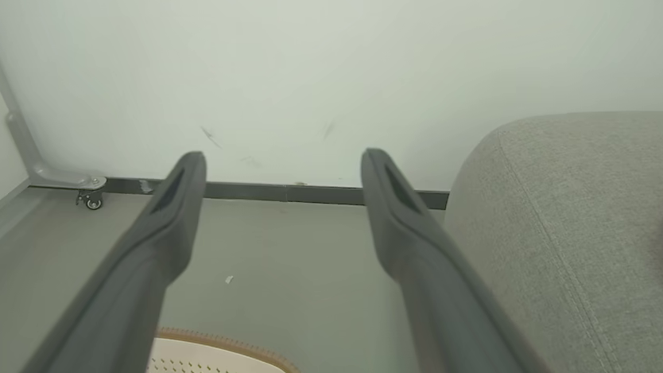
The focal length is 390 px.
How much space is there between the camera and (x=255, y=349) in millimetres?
445

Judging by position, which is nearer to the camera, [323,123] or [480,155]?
[480,155]

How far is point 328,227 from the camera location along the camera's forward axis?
834mm

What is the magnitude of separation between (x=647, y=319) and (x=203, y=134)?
2.398ft

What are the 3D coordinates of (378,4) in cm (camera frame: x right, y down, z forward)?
(7.7, -29.5, 63.3)

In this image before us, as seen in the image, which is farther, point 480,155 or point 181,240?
point 480,155

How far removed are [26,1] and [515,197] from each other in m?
0.88

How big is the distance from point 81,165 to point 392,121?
2.405ft

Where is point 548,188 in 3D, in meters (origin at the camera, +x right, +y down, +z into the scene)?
(0.190, 0.000, 0.384)

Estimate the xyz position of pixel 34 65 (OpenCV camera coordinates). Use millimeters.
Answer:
(-631, -255, 725)

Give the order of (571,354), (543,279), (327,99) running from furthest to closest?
(327,99) → (543,279) → (571,354)

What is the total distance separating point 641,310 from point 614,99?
0.55 meters

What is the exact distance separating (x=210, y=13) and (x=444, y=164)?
52.6cm

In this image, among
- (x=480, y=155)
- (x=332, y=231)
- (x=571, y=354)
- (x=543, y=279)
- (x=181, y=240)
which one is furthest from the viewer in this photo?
(x=332, y=231)

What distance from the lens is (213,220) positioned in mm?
845

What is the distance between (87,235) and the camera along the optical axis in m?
0.81

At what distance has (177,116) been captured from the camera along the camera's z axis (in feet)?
2.58

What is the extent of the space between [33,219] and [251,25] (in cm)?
70.1

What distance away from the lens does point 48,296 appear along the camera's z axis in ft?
2.22

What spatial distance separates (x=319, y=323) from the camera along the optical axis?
2.151 ft

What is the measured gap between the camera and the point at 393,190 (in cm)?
9.5

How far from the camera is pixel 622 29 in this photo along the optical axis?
25.02 inches

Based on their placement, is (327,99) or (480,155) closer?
(480,155)
